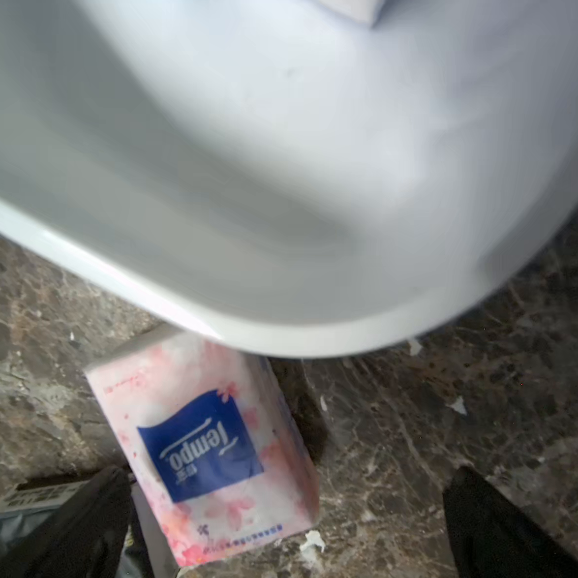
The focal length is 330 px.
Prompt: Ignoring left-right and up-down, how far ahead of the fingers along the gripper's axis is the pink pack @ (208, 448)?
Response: About 9 mm.

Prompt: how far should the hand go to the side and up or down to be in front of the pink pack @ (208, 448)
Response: Left: 24 mm / up: 1 mm.

